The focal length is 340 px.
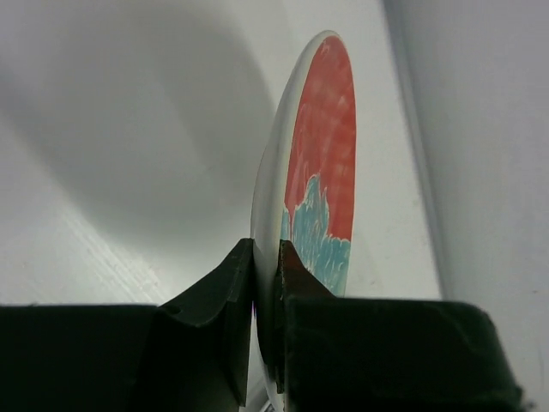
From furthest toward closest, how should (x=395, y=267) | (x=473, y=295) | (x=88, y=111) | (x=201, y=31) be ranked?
(x=473, y=295) > (x=395, y=267) > (x=201, y=31) > (x=88, y=111)

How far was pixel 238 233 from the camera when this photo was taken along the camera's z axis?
34.2 centimetres

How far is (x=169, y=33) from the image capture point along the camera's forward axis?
0.272 metres

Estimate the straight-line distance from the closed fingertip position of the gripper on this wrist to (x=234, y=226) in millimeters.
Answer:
192

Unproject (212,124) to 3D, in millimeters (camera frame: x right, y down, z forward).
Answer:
(-59, -80, 307)

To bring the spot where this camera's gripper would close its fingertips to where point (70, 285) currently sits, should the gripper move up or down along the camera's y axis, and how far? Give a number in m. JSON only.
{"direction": "down", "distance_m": 0.040}

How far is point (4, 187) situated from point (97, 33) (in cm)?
12.6

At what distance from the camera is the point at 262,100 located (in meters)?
0.337

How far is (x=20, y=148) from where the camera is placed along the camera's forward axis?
223 mm

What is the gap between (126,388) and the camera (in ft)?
0.103

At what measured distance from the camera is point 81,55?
23.7 cm

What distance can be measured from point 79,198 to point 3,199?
45 mm

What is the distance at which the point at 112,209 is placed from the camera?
264 millimetres

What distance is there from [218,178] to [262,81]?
0.355 ft

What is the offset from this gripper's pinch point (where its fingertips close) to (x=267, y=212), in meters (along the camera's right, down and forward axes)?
(0.003, -0.016, -0.033)

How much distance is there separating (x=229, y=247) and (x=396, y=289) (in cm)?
34.3

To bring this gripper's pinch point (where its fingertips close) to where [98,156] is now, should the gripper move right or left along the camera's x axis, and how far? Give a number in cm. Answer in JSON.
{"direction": "left", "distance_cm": 13.0}

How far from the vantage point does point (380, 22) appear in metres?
0.432

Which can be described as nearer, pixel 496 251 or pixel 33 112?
pixel 33 112

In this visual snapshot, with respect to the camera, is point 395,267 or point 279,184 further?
point 395,267

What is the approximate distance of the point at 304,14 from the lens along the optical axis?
35.4 cm

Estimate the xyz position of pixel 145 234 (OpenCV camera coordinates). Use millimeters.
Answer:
(-112, 20, 284)

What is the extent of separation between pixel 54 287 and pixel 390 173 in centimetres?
43.1

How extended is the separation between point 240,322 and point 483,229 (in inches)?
24.07

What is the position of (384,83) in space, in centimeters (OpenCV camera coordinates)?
(14.7, -17.4, 45.5)

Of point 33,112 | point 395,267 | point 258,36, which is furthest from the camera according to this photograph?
point 395,267

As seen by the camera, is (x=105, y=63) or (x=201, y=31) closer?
(x=105, y=63)
